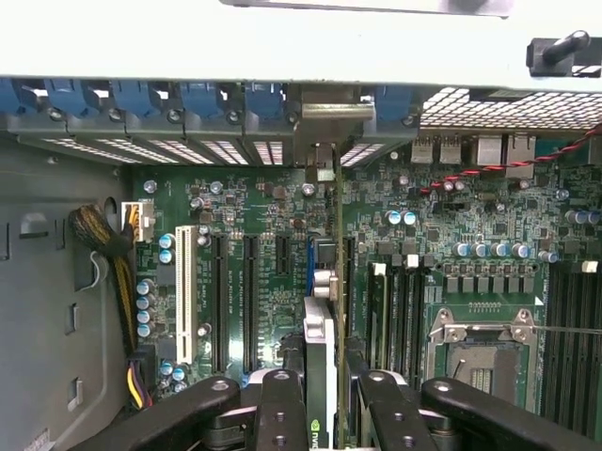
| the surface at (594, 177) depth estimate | 0.246 m. |
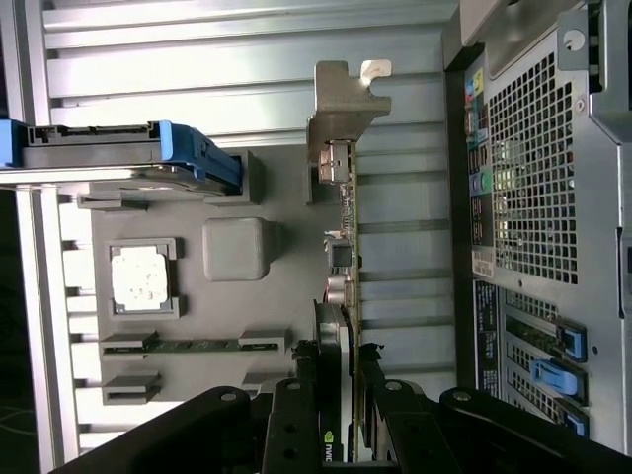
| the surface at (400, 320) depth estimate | 0.321 m. |
